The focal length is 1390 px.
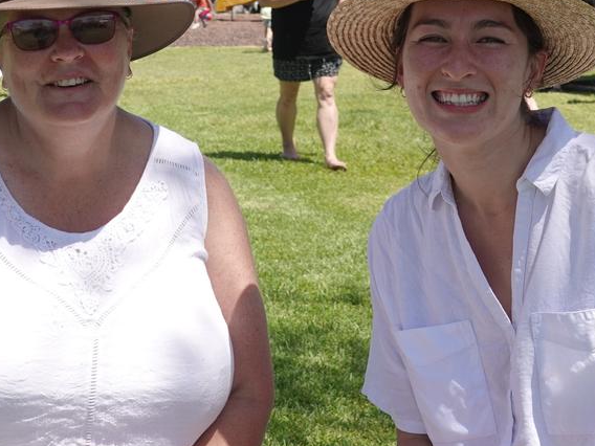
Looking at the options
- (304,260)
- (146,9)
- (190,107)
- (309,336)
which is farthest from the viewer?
(190,107)

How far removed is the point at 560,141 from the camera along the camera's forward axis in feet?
8.15

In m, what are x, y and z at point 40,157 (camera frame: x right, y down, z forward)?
(-0.51, -0.13, 2.76)

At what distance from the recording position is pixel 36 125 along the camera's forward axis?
8.91ft

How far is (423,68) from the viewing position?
2.54 meters

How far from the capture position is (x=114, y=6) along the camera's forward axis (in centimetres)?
276

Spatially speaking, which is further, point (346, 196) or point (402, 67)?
point (346, 196)

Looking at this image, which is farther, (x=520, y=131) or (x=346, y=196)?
(x=346, y=196)

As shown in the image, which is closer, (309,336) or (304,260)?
(309,336)

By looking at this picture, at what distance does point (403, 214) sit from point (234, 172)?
7865mm

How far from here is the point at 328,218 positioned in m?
8.63

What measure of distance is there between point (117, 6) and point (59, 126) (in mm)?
274

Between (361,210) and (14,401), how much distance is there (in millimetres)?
6476

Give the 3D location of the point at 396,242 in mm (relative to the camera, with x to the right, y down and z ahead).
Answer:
(187, 37, 2612)

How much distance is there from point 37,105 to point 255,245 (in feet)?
17.1

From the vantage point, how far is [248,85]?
18660 mm

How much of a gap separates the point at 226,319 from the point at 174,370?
195mm

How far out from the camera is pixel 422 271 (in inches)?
102

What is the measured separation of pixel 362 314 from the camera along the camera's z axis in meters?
6.32

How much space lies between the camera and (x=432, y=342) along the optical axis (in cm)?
253

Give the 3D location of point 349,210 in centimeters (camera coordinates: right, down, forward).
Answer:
(33, -8, 893)

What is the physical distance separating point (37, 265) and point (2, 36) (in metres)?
0.49

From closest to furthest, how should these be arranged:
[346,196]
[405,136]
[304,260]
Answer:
[304,260], [346,196], [405,136]
